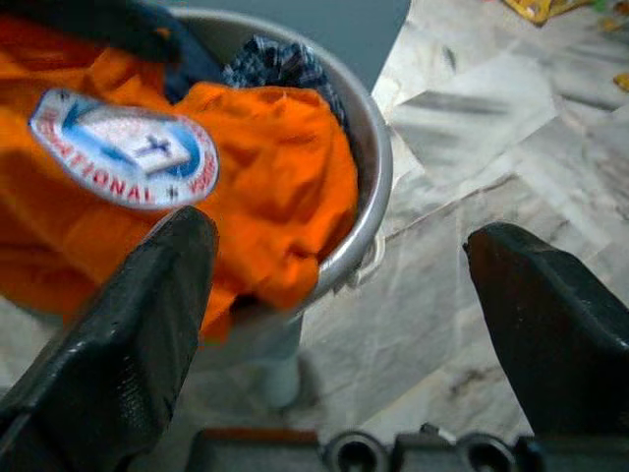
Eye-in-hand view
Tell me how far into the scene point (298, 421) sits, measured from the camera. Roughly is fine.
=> 72 cm
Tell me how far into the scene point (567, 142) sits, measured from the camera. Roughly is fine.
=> 117 cm
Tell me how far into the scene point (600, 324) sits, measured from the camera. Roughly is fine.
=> 6 cm
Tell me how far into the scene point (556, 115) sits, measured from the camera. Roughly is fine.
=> 122 cm
